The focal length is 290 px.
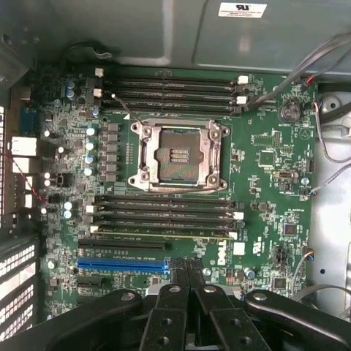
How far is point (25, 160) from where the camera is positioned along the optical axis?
274mm

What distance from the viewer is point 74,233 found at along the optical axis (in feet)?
0.994

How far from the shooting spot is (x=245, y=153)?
1.005 feet

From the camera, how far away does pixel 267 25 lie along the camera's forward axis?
0.215 metres

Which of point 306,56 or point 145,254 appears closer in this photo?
point 306,56

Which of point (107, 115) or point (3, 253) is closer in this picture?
point (3, 253)

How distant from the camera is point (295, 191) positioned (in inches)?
12.12

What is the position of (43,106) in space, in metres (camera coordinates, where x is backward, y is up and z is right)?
(-0.301, 0.073, -0.139)

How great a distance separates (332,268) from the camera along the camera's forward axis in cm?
32.5

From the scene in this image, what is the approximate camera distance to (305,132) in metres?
0.308

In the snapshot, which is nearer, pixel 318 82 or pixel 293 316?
pixel 293 316

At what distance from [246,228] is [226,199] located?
3.8 centimetres

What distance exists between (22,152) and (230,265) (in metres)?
0.239

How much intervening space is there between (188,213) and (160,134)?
0.088 metres

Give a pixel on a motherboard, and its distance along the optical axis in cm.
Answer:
[268,160], 30.7 cm

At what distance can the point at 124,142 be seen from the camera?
303 mm

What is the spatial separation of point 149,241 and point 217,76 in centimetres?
18.8

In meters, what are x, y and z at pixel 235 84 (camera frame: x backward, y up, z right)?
(-0.298, 0.093, 0.061)
